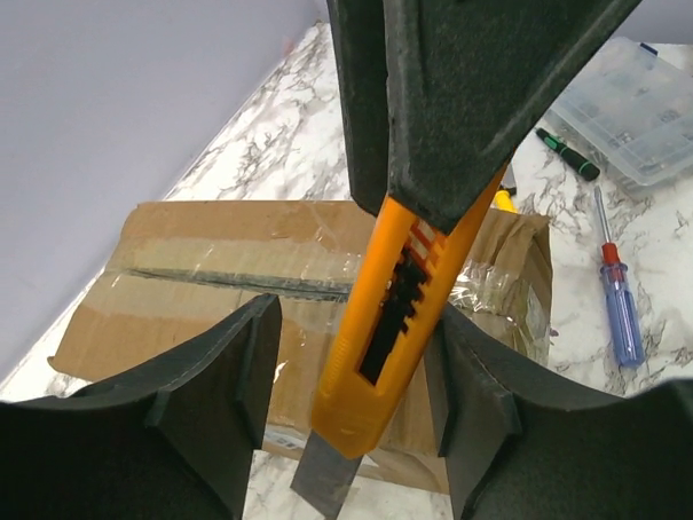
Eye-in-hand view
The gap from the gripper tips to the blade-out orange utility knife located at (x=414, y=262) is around 4.8 centimeters.
